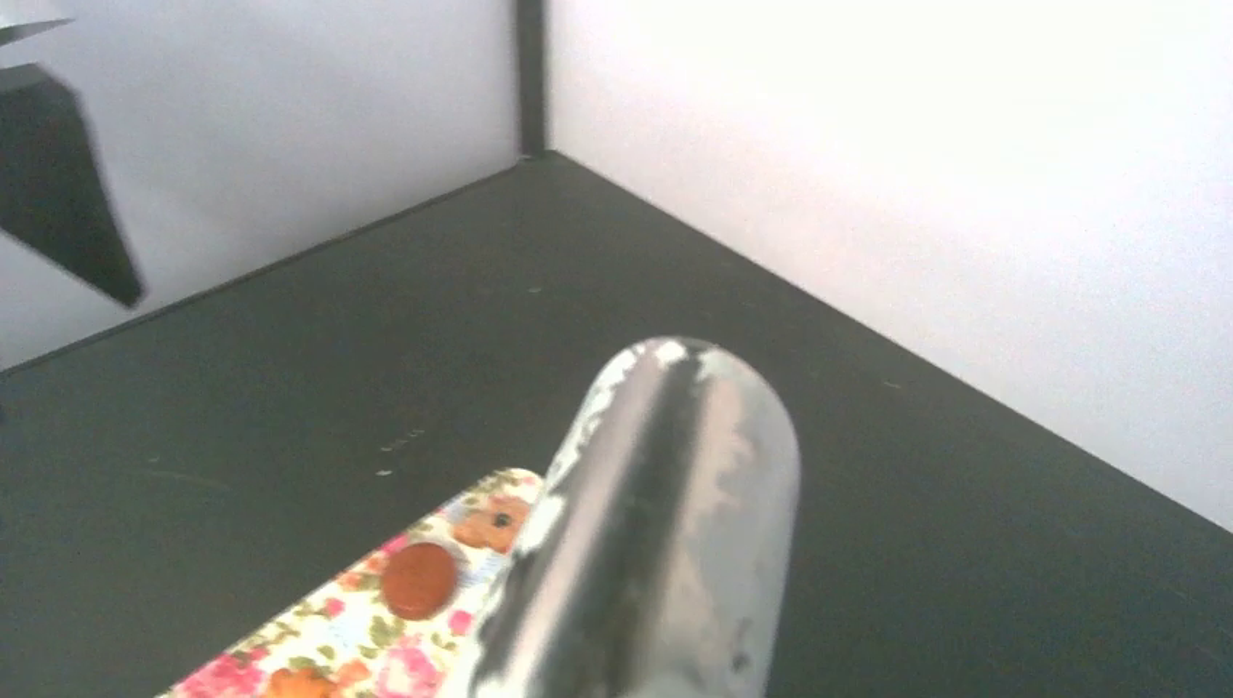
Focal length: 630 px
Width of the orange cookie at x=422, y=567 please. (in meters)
Close to 0.044 m.
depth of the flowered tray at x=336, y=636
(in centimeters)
Estimated at 36.0 cm.
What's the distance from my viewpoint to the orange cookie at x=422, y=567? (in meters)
Looks like 0.374 m.
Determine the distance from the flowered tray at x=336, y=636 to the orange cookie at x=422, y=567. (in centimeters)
About 5.9 cm apart.
